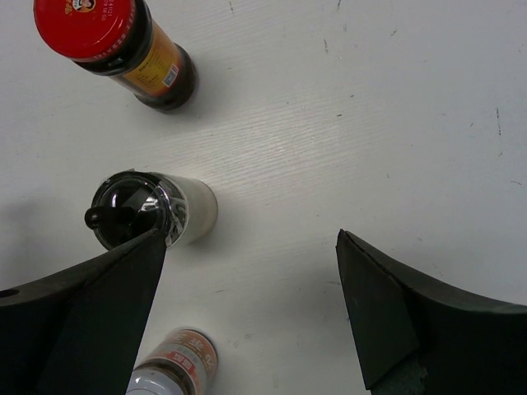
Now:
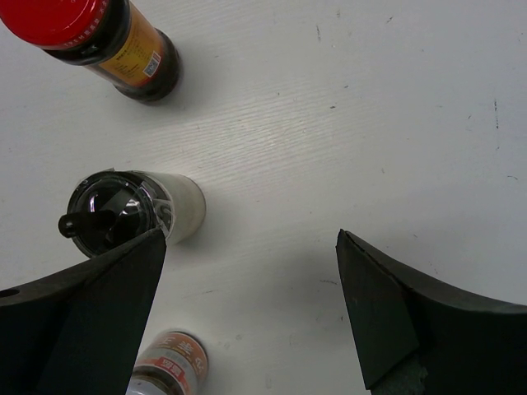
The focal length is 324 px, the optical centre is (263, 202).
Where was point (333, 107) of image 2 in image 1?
[339, 115]
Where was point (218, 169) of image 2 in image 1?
[230, 173]
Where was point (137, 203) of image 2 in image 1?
[155, 201]
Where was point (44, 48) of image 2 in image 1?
[76, 60]
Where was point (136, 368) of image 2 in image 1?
[149, 360]
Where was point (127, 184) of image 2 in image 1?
[146, 183]
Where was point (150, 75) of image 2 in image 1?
[168, 85]
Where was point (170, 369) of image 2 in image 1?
[181, 362]
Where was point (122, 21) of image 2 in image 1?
[145, 36]
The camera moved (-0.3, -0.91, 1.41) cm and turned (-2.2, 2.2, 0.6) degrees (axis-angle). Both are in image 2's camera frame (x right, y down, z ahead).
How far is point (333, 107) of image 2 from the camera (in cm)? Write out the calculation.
Match in image 1: (339, 115)
Lens distortion: small
Corrected for the turn = (339, 115) rotated by (2.2, -2.2, -0.6) degrees = (326, 102)
Parallax in x = 326 - 333 = -7 px, too small to triangulate
Depth ≈ 29.5 cm
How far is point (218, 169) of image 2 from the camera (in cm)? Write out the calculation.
Match in image 1: (230, 173)
Lens distortion: small
Corrected for the turn = (230, 173) rotated by (2.2, -2.2, -0.6) degrees = (217, 161)
Parallax in y = 161 - 169 = -8 px, too small to triangulate
Depth ≈ 30.7 cm
